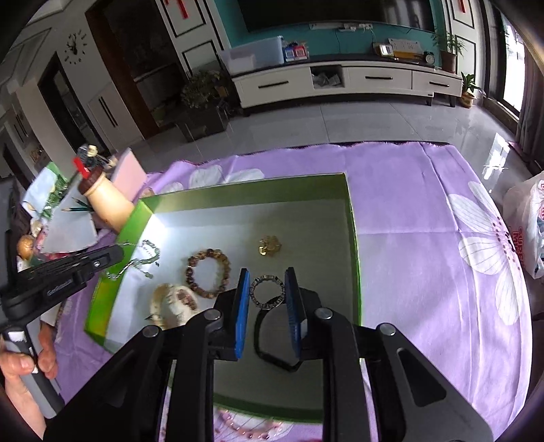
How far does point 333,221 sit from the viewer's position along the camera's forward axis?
235mm

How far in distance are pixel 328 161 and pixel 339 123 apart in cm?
113.0

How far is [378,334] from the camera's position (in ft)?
0.201

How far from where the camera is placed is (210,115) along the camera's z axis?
4.670 ft

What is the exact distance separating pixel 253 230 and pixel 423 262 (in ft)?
0.687

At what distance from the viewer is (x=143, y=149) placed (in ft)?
6.504

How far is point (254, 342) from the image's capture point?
162mm

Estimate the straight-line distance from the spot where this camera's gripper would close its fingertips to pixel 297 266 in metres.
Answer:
0.096

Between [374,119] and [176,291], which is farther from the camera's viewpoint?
[374,119]

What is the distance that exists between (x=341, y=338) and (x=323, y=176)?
16.1cm

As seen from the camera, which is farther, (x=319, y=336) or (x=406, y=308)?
(x=406, y=308)

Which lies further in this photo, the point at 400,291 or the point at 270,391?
the point at 400,291

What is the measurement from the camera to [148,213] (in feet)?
0.906

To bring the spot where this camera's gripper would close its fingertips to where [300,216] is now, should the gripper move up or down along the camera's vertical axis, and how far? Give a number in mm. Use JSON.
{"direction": "up", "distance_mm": 42}

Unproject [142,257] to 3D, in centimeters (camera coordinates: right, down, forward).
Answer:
(-18.3, 5.3, 26.1)

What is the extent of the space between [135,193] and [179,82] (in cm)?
339.7

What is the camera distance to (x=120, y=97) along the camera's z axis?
5.421 feet

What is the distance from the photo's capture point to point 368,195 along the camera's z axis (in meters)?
0.257

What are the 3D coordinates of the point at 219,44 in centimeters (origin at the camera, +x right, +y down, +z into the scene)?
(-42.7, -154.0, 129.3)

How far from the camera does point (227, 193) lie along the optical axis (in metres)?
0.232

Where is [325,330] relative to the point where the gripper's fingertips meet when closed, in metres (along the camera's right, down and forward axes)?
(0.020, 0.004, -0.061)

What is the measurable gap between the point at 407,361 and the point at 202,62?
2134 millimetres

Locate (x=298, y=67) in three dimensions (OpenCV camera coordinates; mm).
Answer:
(214, -1121, 1219)

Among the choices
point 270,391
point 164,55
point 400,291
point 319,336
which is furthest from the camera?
point 164,55

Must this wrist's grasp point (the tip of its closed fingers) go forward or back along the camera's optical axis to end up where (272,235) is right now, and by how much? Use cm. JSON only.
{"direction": "forward", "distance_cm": 11.3}

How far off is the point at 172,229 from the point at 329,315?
0.962ft

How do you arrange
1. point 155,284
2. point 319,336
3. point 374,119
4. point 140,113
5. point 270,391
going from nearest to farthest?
point 319,336 < point 270,391 < point 155,284 < point 374,119 < point 140,113
